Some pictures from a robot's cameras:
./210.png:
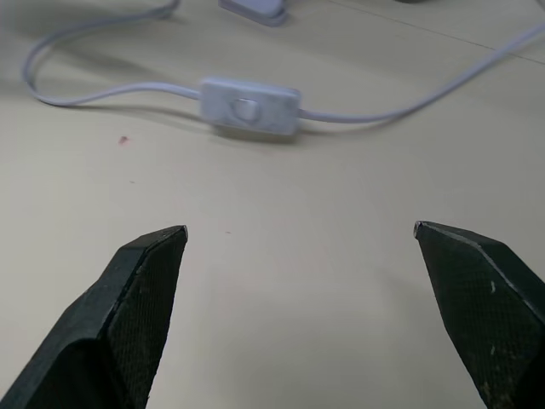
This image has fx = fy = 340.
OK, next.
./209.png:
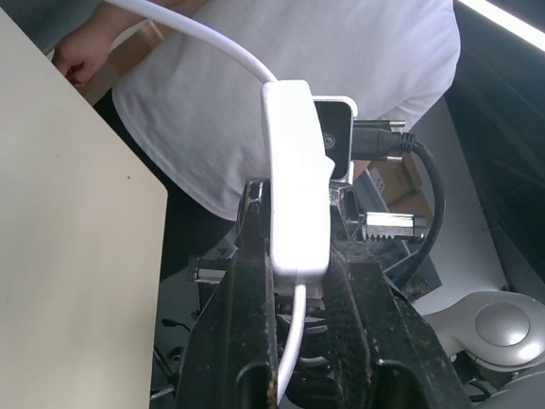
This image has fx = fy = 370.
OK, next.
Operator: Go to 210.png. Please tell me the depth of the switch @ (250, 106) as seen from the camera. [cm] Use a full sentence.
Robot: Looking through the camera, the switch @ (250, 106) is about 19.6 cm away.
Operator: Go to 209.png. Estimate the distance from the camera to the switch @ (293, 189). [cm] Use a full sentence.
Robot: The switch @ (293, 189) has a depth from the camera of 8.7 cm.
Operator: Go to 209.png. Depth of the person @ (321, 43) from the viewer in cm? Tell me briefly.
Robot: The depth of the person @ (321, 43) is 64.7 cm.
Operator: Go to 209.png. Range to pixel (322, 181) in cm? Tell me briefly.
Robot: The distance between the lens and pixel (322, 181) is 8.8 cm.
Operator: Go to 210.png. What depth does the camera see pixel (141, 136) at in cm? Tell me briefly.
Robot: The scene depth at pixel (141, 136) is 21.2 cm.
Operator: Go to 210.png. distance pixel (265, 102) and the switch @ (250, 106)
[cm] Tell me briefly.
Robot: Pixel (265, 102) and the switch @ (250, 106) are 1.0 cm apart.
